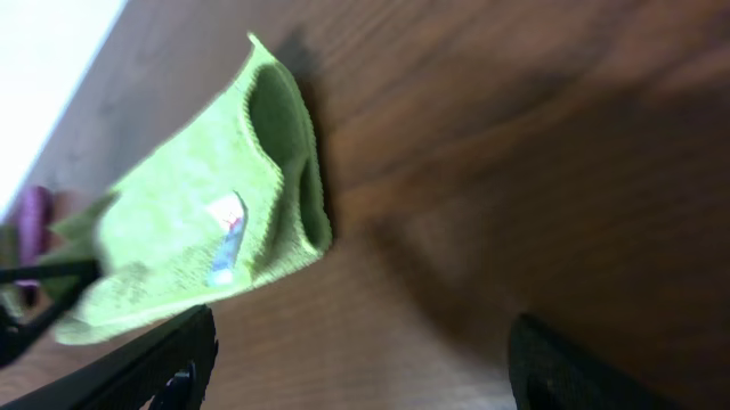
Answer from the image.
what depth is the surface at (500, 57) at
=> 112 millimetres.
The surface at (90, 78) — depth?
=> 438 millimetres.
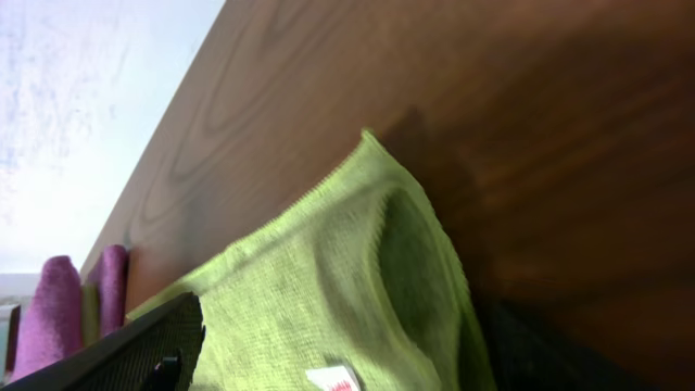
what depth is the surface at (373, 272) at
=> 121 millimetres.
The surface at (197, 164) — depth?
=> 309 millimetres.
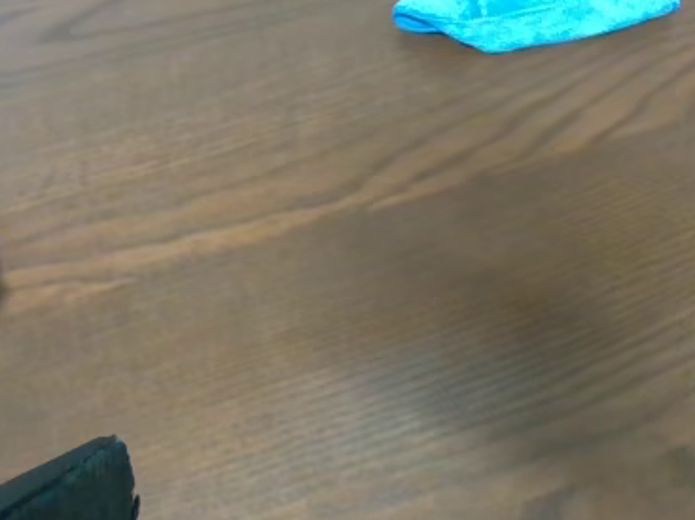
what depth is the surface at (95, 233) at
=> 393 millimetres.
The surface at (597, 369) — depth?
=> 292 millimetres.
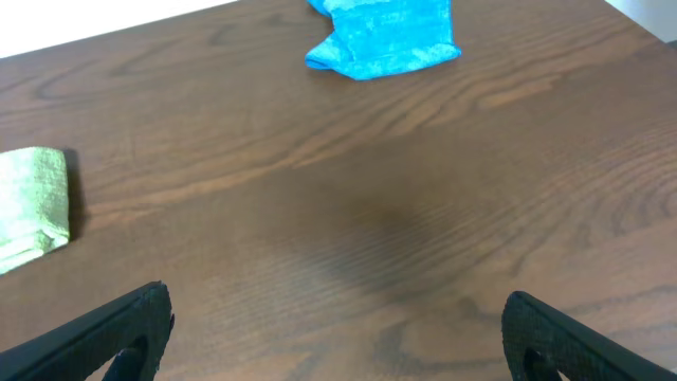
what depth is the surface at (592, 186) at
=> 335 millimetres.
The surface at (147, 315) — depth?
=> 83 millimetres.
